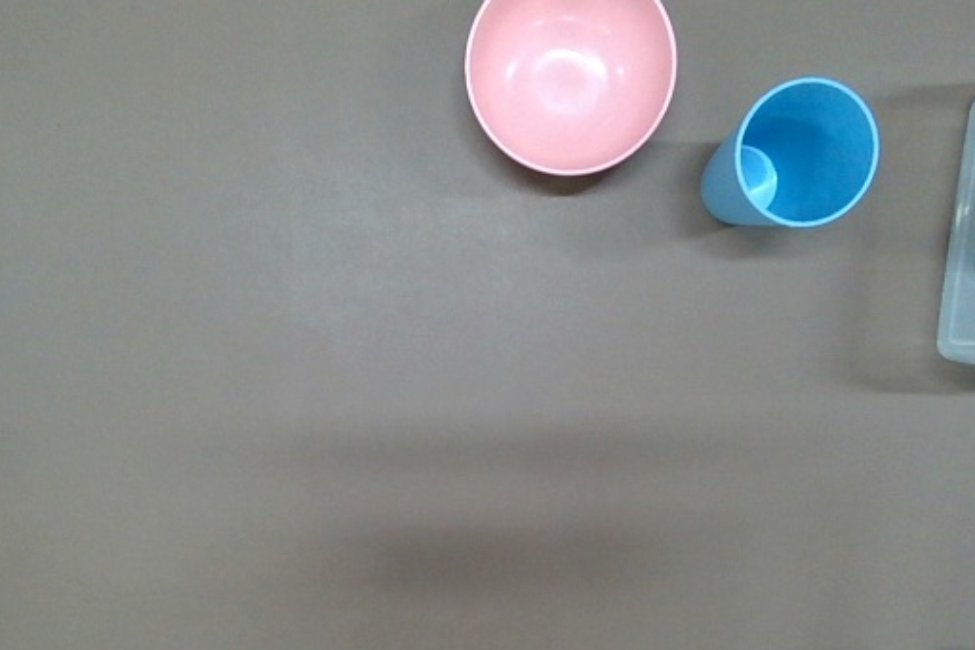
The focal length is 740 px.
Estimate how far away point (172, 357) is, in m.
0.550
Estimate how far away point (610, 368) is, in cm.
54.8
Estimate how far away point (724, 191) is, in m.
0.474
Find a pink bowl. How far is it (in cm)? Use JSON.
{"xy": [572, 42], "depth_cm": 49.8}
